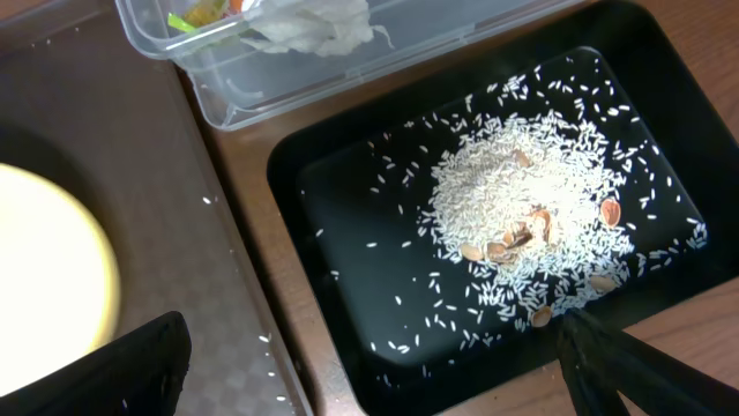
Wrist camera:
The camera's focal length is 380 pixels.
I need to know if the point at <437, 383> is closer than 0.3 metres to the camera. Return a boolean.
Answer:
true
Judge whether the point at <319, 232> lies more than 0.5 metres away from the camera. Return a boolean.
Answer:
false
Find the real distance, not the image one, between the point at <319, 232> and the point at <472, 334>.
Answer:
0.12 metres
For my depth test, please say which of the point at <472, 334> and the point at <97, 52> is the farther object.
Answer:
The point at <97, 52> is more distant.
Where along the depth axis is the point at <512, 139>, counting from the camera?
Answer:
I'd estimate 0.27 metres.
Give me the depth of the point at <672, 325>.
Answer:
It's 0.25 metres away.
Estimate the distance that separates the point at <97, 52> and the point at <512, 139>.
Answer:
Roughly 0.33 metres.
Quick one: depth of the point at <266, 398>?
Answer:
0.25 metres.
